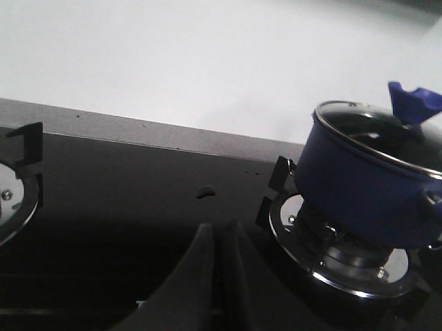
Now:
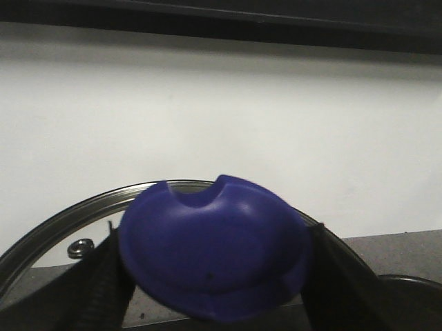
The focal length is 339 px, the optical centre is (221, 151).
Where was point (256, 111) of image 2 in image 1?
[279, 10]
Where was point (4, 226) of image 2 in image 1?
[83, 71]
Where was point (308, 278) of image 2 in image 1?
on the gripper
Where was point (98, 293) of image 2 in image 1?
on the gripper
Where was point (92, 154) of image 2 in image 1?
[156, 22]
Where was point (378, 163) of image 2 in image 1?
[367, 77]
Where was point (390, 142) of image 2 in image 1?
[379, 60]
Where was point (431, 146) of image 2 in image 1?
[411, 71]
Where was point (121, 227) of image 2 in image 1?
on the gripper
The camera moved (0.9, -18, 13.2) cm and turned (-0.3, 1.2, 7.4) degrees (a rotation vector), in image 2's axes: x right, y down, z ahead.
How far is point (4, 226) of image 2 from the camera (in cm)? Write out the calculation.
In image 1: (83, 71)
Lens distortion: small
Corrected for the turn = (83, 71) rotated by (0.3, -1.2, -7.4) degrees = (65, 87)
Disparity in y = 87 − 226 = -139 px
Pixels from centre = 87 − 151 = -64 px
Depth = (focal length × move down − pixels from centre × move ahead) ÷ disparity = (339 × (-18) − (-64) × 13.2) ÷ (-139) = (-6102 − (-844.8)) ÷ (-139) = -5257.2 ÷ (-139) = 37.8 cm
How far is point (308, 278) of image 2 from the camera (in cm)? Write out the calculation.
In image 1: it moves with the camera, so can't triangulate
Estimated depth ≈ 10.4 cm
